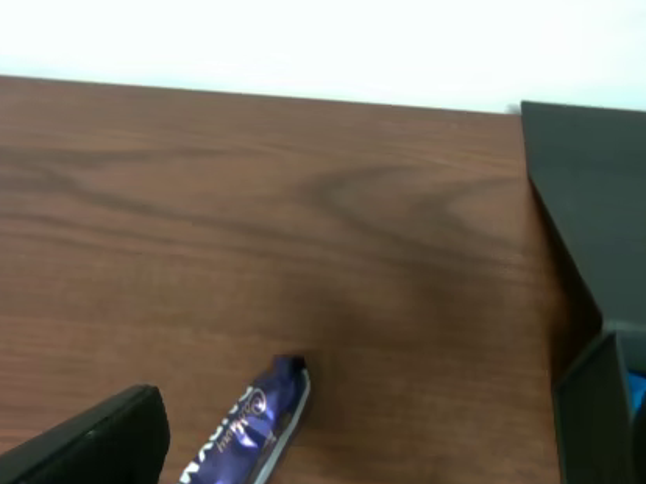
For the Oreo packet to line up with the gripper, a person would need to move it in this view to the right.
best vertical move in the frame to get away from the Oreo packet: up
